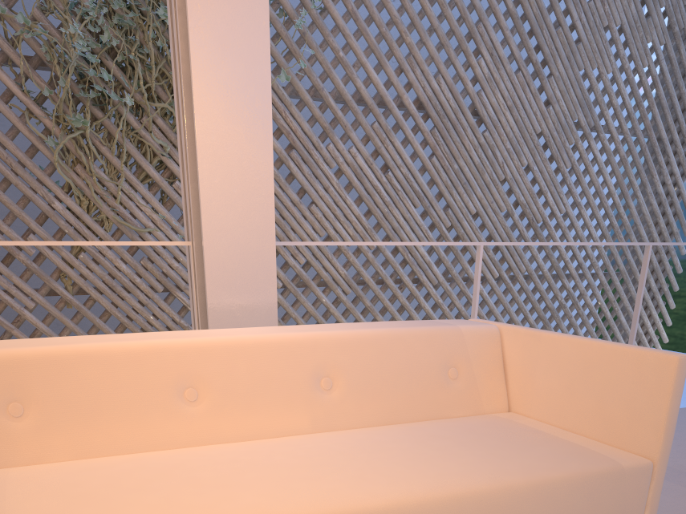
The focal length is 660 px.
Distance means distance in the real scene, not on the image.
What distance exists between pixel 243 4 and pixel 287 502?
99cm

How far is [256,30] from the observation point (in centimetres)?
144

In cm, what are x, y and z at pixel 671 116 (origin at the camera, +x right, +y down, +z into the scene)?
(191, -74, 450)

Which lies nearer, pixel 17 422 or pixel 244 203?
pixel 17 422

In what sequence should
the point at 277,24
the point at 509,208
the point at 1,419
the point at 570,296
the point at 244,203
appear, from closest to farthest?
the point at 1,419 < the point at 244,203 < the point at 277,24 < the point at 509,208 < the point at 570,296

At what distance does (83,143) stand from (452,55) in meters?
1.77

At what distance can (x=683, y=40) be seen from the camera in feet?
15.2

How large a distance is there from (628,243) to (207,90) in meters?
1.21

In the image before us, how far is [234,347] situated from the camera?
1.04 metres

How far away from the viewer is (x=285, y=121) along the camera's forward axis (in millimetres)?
3245

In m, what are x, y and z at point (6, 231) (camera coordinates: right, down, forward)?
(-1.24, -0.09, 2.64)

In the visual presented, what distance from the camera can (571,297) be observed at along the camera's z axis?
4.21 meters

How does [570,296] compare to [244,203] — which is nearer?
[244,203]

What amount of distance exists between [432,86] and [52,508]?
10.4ft

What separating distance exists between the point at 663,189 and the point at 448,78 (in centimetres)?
175

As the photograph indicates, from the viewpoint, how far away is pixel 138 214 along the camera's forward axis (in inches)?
114

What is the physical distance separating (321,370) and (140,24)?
2190 mm

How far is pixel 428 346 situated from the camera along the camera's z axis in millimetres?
1174

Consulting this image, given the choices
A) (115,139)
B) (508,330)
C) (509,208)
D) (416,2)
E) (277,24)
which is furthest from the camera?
(416,2)

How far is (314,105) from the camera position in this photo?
3297 mm

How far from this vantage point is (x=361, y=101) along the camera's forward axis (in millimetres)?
3541

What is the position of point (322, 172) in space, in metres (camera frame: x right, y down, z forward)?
(-0.09, -0.34, 3.32)

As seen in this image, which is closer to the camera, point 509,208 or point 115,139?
point 115,139
